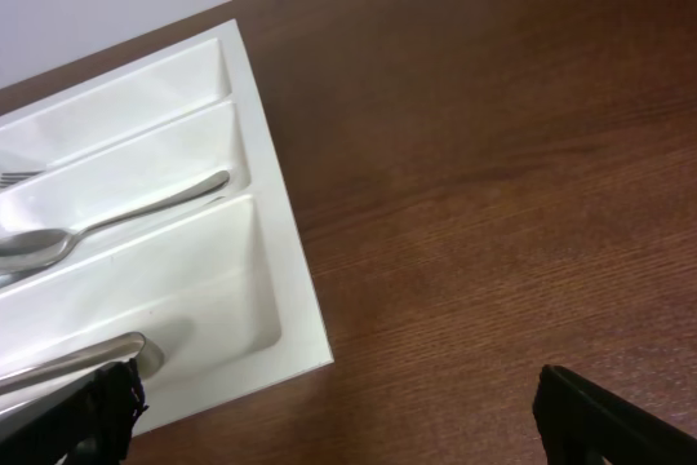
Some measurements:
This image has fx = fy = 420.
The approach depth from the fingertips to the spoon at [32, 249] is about 20 centimeters.
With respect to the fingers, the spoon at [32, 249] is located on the left.
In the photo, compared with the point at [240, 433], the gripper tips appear higher.
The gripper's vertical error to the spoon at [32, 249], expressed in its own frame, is 7 centimeters down.
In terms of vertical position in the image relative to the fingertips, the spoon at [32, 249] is further up.
